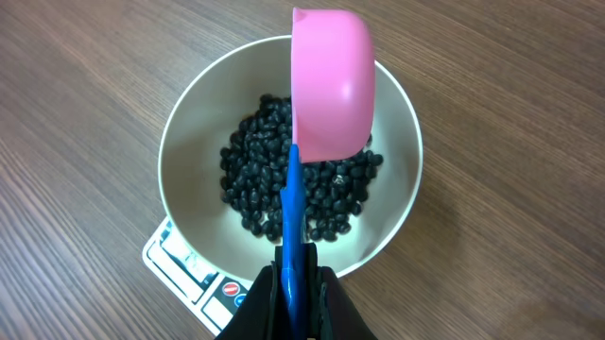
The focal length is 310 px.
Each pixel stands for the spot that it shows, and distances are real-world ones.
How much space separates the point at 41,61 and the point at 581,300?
61.2 cm

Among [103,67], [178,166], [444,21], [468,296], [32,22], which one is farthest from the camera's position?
[32,22]

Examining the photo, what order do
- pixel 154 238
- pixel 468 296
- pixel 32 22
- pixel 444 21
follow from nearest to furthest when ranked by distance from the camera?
pixel 468 296
pixel 154 238
pixel 444 21
pixel 32 22

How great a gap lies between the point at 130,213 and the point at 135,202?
12 millimetres

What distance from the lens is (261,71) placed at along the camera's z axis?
9.36 inches

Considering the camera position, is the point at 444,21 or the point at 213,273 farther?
the point at 444,21

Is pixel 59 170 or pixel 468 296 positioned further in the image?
pixel 59 170

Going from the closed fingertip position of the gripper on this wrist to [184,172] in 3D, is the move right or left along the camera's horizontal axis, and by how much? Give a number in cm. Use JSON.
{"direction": "left", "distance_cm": 8.2}

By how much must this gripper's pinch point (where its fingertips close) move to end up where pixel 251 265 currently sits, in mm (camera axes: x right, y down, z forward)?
(-30, 27, 101)

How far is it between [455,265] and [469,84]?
172mm

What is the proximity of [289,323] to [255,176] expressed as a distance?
171 mm

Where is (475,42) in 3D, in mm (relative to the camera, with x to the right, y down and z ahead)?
(179, -129, 308)

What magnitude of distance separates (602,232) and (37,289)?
20.17 inches

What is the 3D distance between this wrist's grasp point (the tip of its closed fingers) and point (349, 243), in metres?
0.131

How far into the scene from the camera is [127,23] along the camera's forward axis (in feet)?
1.247

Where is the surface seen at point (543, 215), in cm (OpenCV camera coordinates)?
(20.5, 3.9, 25.5)

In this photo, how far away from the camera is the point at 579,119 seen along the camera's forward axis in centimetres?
27.3

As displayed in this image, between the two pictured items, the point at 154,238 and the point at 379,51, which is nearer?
the point at 154,238

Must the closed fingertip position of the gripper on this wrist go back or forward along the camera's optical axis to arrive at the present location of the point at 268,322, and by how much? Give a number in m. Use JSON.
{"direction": "back", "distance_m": 0.032}

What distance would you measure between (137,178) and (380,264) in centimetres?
25.5

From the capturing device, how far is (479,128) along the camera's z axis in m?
0.283

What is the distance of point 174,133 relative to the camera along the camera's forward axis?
0.212m

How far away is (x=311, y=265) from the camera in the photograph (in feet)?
0.286

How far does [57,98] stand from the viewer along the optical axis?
1.189 ft

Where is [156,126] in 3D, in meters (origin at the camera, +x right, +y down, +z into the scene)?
(-0.155, -0.047, 0.332)

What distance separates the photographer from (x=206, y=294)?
25.9cm

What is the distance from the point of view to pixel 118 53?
36.9 centimetres
